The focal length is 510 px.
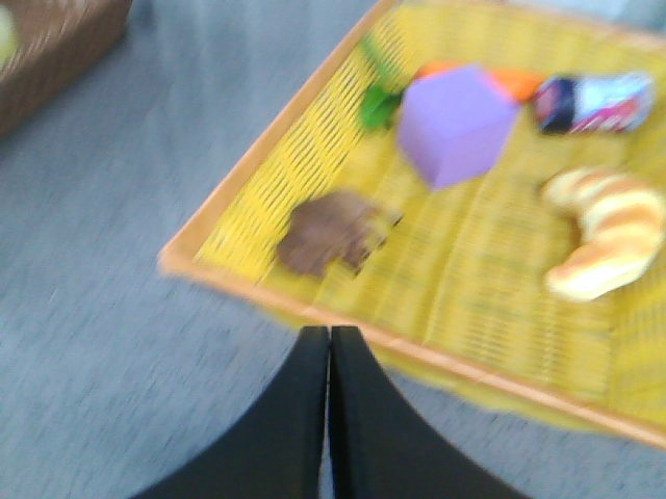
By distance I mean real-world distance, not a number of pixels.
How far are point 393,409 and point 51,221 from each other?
36.1cm

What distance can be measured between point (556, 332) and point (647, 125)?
0.779ft

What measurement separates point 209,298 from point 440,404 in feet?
0.516

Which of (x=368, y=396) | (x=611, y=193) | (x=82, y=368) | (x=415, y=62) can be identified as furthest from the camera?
(x=415, y=62)

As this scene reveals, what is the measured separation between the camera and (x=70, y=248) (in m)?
0.357

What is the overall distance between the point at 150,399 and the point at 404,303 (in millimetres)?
160

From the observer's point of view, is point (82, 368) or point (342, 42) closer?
point (82, 368)

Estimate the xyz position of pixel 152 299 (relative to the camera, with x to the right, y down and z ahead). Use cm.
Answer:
(-11.4, 4.0, 33.2)

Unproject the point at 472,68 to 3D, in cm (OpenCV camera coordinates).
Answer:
(11.2, -13.3, 40.4)

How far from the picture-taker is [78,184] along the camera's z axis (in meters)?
0.396

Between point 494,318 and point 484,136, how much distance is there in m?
0.138

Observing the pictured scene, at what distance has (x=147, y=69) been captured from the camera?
19.16 inches

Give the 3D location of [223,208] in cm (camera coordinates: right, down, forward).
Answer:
(-6.1, -1.7, 29.4)

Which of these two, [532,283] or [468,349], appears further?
[532,283]

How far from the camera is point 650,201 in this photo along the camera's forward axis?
332 millimetres

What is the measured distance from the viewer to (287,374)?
0.293ft

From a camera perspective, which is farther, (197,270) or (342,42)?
(342,42)

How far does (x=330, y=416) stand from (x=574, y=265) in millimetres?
272

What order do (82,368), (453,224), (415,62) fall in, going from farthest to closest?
(415,62) → (453,224) → (82,368)

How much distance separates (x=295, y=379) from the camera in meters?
0.087

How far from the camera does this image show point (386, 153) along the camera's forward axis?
429 millimetres

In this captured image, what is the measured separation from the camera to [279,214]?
1.121 ft

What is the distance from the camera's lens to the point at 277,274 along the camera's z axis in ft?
1.087
